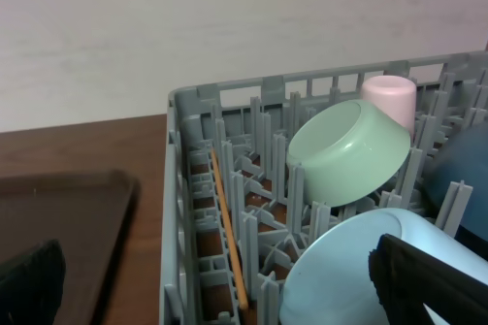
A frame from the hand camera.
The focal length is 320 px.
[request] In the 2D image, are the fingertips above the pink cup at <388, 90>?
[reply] No.
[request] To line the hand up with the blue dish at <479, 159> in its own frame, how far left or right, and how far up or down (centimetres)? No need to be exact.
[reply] Go 21 centimetres right and 4 centimetres down.
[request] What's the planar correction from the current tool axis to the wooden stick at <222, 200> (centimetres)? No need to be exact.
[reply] Go 1 centimetre right and 13 centimetres down.
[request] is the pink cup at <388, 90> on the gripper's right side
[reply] yes
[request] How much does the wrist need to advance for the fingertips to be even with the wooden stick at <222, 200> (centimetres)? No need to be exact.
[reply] 23 centimetres from the fingertips.
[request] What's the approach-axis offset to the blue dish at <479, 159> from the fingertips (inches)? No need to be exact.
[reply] Looks like 6 inches.
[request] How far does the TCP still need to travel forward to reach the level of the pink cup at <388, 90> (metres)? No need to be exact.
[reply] Still 0.28 metres.
